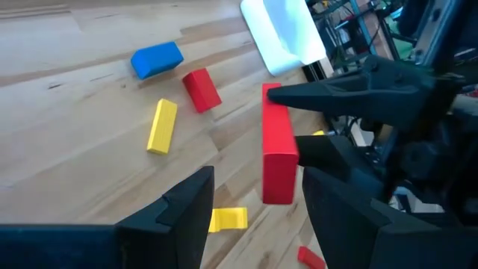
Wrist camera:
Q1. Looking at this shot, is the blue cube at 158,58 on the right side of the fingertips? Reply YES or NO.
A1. NO.

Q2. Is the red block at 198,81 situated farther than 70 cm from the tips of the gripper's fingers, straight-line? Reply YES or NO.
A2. NO.

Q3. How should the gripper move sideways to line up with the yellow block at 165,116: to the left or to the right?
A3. Left.

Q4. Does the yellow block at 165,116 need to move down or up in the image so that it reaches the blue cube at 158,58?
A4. Up.

